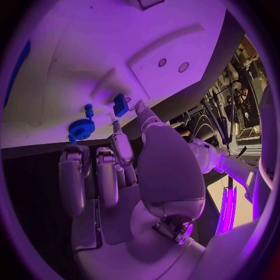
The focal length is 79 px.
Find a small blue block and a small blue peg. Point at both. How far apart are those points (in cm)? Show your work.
Small blue block: at (120, 105), depth ≈ 11.5 cm
Small blue peg: at (88, 108), depth ≈ 11.1 cm
Difference across the image ≈ 5.4 cm
Depth difference = 11.5 - 11.1 = 0.4 cm
Straight-line distance = sqrt(difference across the image^2 + depth difference^2) = sqrt(5.4^2 + 0.4^2) = 5.4 cm
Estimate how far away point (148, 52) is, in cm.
7.0
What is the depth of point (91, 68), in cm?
6.5
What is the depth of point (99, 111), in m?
0.144
